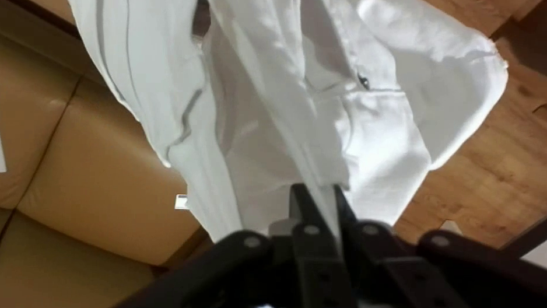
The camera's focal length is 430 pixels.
I need to know which of the spot at (417,228) and the spot at (393,236) is farther from the camera.

the spot at (417,228)

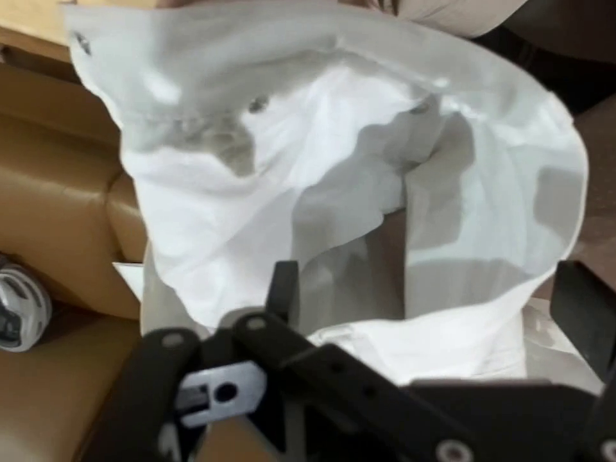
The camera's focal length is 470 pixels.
I need to know which of the spot at (260,78) and the spot at (108,366) is farther from the camera.

the spot at (108,366)

